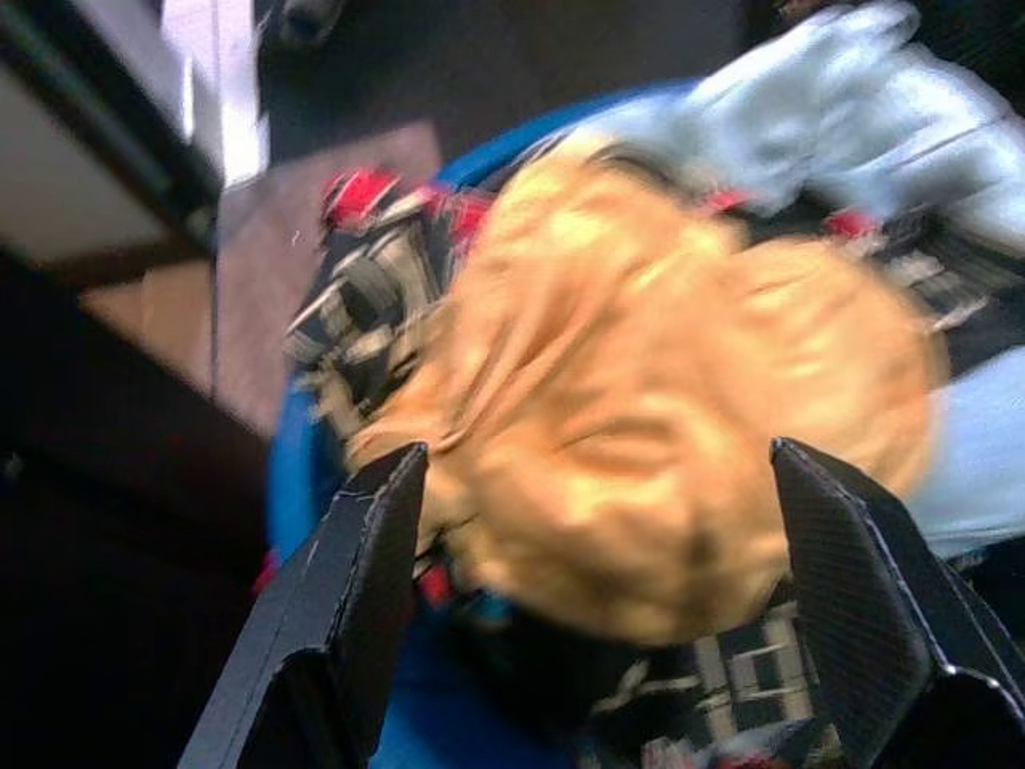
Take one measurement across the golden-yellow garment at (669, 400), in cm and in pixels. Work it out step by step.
True size ≈ 13.2 cm
Opposite edges: (540, 613), (765, 244)
Apparent size = √((765 - 540)² + (613 - 244)²) = 432 px
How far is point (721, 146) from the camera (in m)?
0.258
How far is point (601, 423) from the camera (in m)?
0.182
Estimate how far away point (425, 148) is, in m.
1.005
